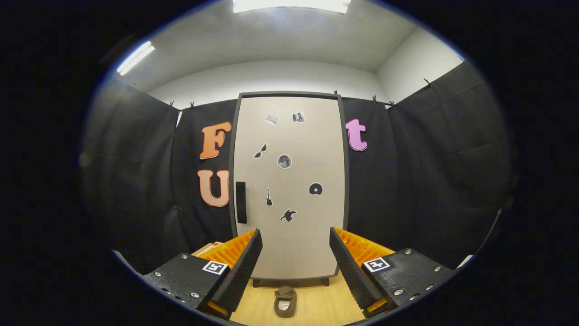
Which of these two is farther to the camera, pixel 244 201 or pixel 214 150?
pixel 214 150

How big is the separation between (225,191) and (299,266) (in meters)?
0.757

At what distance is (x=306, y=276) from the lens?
405mm

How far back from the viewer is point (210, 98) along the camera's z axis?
1.288 m

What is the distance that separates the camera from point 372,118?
1067 millimetres

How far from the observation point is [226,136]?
1.004 metres

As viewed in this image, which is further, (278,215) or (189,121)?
(189,121)

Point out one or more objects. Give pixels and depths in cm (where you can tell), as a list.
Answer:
- black vertical handle (241, 202): 39.6 cm
- shoe cabinet (289, 190): 41.8 cm
- light wooden floor (316, 306)

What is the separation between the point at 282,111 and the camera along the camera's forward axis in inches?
17.32

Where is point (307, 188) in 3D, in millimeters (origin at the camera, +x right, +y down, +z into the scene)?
(40, 65, 420)

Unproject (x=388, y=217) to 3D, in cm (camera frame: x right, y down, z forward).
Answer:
(76.2, 44.3, 95.5)

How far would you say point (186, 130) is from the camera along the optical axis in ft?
3.320

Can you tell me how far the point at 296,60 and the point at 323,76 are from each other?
0.507m

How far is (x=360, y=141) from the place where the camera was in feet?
3.384

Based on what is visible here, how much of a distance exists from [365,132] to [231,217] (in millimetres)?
1112

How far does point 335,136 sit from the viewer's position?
437 mm

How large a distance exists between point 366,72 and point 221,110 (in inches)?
79.91

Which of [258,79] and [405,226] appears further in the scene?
[258,79]
